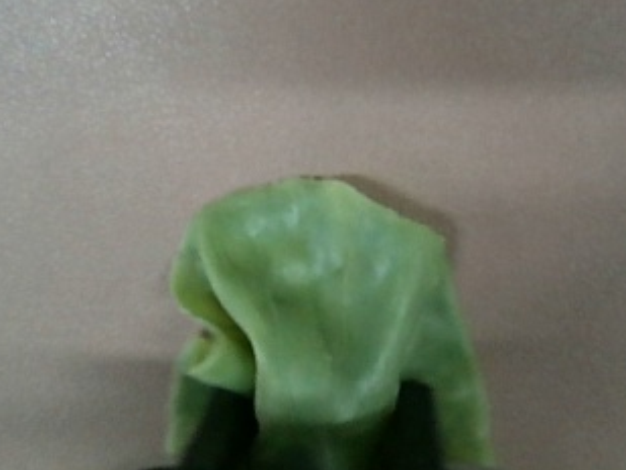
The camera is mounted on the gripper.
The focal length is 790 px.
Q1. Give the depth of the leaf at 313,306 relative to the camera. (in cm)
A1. 13.2 centimeters

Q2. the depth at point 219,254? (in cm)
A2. 13.3 centimeters

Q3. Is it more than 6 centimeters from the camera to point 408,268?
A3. Yes

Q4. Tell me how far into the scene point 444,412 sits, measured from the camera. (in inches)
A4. 5.8 inches

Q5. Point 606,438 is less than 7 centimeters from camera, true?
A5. No

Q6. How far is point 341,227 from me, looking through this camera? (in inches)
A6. 5.2 inches

